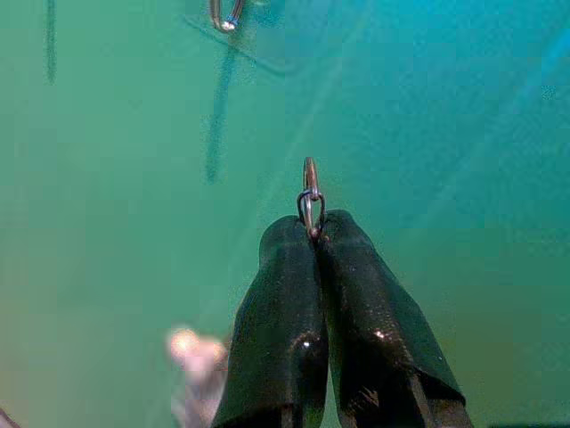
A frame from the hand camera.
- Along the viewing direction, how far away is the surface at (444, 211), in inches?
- 4.4 in
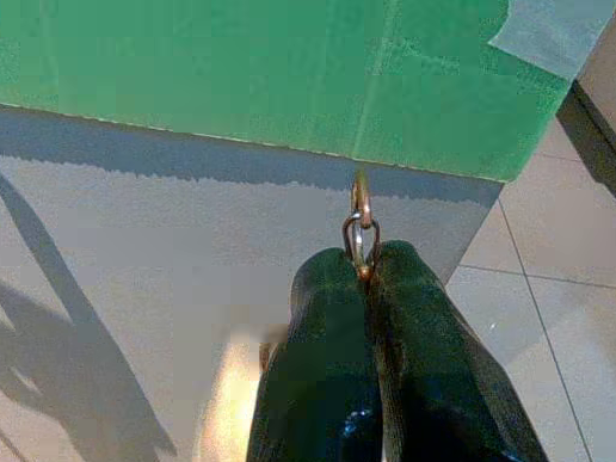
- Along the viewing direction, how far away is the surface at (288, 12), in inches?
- 6.9 in
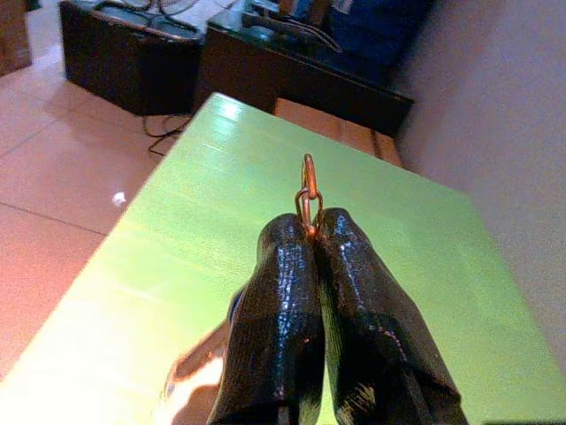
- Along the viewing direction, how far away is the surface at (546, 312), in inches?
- 16.4 in
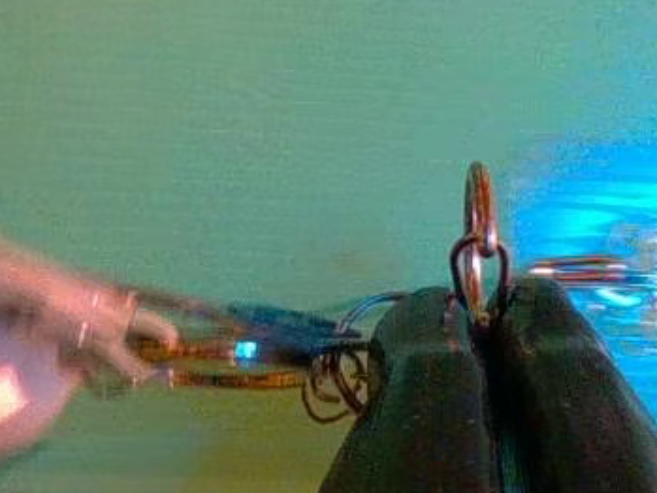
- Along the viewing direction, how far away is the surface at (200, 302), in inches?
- 5.0 in
